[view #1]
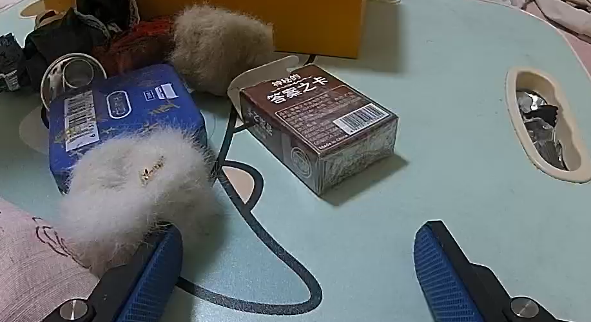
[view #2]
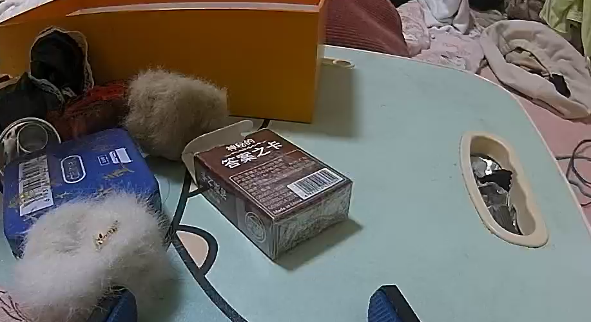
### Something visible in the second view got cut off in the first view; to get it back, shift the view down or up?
up

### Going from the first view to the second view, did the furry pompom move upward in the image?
no

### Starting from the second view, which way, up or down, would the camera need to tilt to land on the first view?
down

